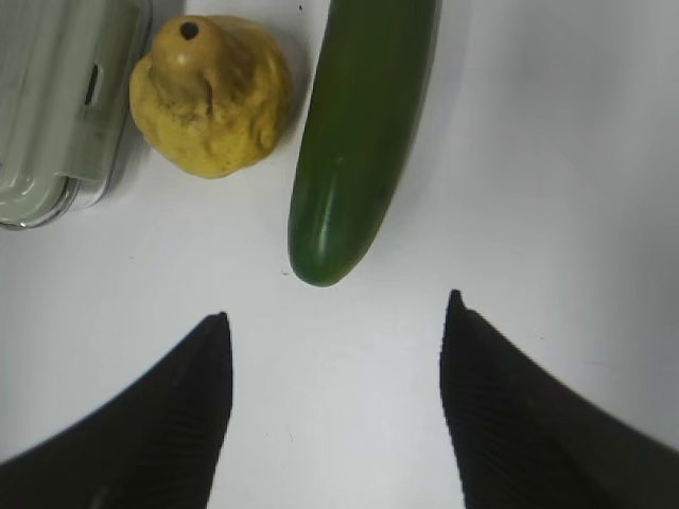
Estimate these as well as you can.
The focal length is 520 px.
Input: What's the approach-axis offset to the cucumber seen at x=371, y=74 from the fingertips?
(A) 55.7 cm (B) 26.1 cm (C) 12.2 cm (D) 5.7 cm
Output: C
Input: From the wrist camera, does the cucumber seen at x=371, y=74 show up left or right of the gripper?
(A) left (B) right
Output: B
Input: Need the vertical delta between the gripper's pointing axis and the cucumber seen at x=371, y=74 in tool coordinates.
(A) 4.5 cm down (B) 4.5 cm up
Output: B
